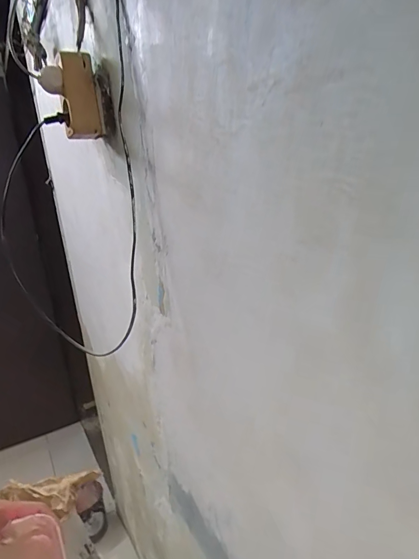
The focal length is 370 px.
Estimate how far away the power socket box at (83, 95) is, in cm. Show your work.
Opposite edges: (74, 51), (84, 139)
True size ≈ 12.4 cm
Apparent size = sqrt((84 - 74)^2 + (139 - 51)^2) = 89 px
Depth = focal length * true size / apparent size = 370 * 12.4 / 89 = 51.6 cm
